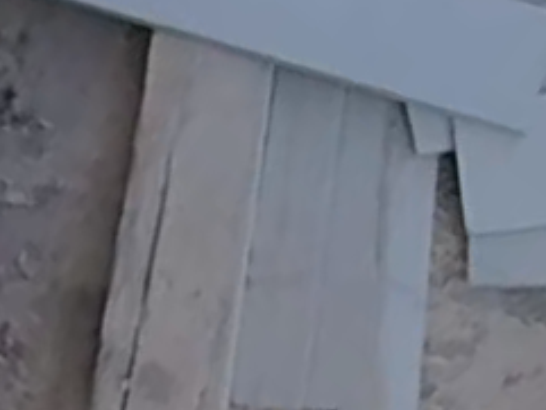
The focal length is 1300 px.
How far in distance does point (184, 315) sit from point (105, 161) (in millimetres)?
94

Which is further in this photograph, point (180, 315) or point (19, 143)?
point (19, 143)

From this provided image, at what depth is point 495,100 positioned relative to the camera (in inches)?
22.46

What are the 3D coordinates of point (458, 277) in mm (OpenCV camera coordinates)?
(85, 33, 596)

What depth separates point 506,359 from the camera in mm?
586

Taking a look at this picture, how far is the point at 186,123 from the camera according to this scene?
583mm

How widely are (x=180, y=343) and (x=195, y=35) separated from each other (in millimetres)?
139

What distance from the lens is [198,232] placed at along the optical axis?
22.62 inches

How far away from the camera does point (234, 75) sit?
1.937ft

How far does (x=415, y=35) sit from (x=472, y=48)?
1.04 inches

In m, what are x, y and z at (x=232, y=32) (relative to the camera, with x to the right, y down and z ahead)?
(-0.019, -0.078, 0.593)

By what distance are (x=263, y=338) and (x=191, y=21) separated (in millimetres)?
147

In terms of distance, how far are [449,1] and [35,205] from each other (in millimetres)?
212

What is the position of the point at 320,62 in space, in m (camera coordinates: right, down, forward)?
(0.022, -0.065, 0.590)

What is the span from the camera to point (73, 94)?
0.622 metres

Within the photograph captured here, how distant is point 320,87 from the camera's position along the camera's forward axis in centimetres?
59.8

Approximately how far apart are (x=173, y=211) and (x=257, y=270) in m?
0.046

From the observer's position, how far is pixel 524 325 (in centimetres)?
58.9

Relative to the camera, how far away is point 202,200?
0.579 meters
